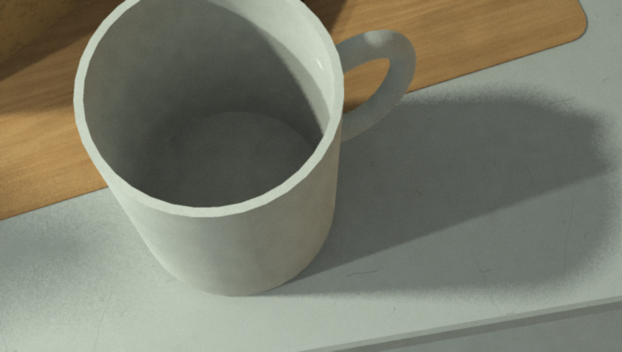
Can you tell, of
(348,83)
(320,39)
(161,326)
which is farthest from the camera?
(348,83)

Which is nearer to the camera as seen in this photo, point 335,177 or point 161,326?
point 335,177

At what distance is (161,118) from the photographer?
0.368 meters

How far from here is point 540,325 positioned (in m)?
1.129

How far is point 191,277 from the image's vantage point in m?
0.352

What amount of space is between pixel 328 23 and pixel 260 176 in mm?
82

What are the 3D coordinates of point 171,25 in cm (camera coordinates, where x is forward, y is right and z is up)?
(31.4, -4.9, 5.3)

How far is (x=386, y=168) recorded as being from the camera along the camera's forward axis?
39.1 centimetres

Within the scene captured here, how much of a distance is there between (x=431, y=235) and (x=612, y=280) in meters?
0.077

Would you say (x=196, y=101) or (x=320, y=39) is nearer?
(x=320, y=39)

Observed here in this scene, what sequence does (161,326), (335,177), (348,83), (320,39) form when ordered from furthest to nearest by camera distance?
(348,83) > (161,326) > (335,177) > (320,39)

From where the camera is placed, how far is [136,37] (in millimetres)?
307

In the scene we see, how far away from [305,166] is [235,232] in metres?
0.033

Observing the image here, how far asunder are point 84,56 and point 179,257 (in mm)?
82

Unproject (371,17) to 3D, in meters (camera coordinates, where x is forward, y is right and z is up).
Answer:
(0.415, 0.028, 0.074)

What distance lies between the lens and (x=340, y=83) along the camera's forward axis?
281 mm

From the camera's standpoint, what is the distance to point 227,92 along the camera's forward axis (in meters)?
0.376

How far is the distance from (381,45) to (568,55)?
14.2 cm

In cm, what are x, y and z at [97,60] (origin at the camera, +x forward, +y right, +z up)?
(28.9, -6.9, 3.7)

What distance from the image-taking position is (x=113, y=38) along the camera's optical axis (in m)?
0.294

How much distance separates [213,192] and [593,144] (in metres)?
0.168

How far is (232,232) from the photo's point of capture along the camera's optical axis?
0.283 metres
